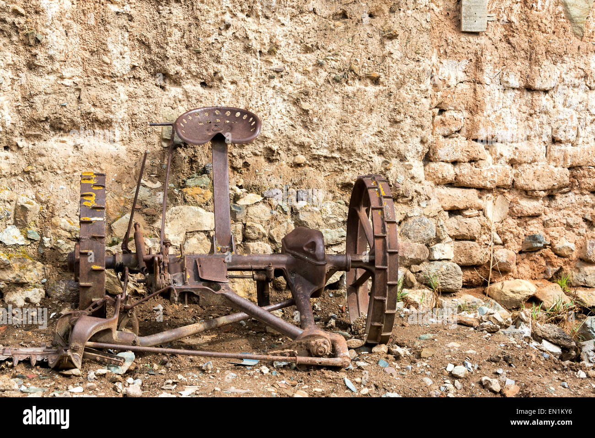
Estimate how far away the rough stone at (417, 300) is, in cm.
426.6
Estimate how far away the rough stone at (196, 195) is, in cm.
394.3
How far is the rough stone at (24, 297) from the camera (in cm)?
365.2
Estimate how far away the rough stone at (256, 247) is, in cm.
403.9
